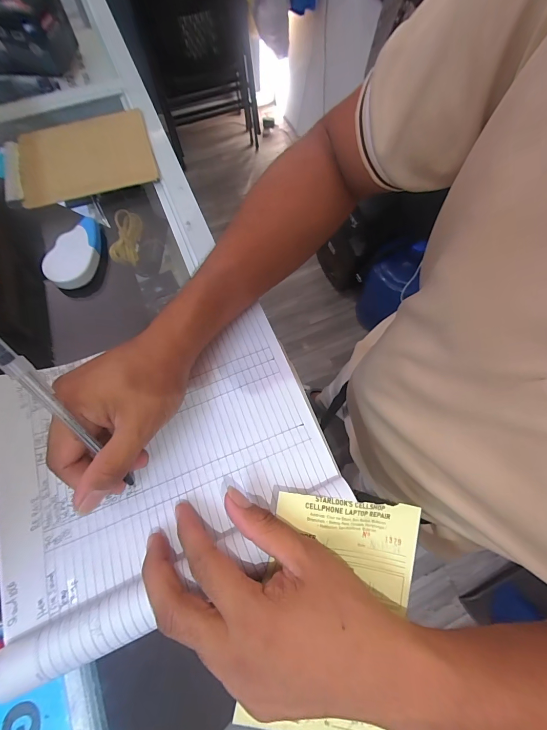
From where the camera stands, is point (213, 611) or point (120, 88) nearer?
point (213, 611)

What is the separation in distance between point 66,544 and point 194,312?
194 mm

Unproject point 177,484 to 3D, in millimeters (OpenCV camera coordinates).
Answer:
(-75, 93, 249)

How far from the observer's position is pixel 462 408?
0.698ft

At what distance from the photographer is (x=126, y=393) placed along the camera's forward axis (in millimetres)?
211

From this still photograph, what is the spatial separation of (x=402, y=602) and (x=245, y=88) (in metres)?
2.27

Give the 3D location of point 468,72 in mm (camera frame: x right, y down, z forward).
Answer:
(110, -165, 179)

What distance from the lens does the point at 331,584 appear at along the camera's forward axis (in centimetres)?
18.9

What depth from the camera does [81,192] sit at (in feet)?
1.21

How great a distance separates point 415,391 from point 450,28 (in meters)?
0.23

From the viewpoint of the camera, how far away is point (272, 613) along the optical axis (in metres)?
0.17

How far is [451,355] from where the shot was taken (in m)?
0.21

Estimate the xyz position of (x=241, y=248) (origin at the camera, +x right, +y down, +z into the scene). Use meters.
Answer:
(-0.027, -0.099, 0.272)

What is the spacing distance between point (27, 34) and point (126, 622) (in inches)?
26.50

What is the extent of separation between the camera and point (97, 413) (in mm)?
210

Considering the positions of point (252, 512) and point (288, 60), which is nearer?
point (252, 512)

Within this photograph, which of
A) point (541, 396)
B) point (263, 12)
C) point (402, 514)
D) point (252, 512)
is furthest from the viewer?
point (263, 12)

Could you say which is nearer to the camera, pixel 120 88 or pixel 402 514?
pixel 402 514

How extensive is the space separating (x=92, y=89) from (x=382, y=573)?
676 millimetres

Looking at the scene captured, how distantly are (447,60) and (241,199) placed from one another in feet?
5.98

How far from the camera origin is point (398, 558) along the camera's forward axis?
22.9 centimetres

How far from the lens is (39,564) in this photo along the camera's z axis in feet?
0.74

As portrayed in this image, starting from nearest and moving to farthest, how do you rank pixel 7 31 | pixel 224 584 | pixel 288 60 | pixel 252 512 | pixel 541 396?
pixel 541 396 < pixel 224 584 < pixel 252 512 < pixel 7 31 < pixel 288 60
